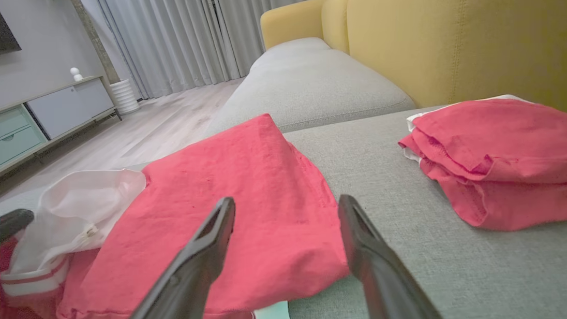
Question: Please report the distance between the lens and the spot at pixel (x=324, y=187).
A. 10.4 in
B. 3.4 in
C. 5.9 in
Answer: A.

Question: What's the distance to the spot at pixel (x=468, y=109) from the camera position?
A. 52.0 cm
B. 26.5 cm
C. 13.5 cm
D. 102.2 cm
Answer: B.

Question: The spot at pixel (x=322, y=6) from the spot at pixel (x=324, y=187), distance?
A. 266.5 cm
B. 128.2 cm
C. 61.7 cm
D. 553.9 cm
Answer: A.

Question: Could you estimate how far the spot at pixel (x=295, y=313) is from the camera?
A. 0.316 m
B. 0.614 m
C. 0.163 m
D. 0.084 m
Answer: C.

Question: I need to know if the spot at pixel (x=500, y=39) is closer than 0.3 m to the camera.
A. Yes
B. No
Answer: B.

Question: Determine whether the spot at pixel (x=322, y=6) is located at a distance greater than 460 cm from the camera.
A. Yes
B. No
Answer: B.

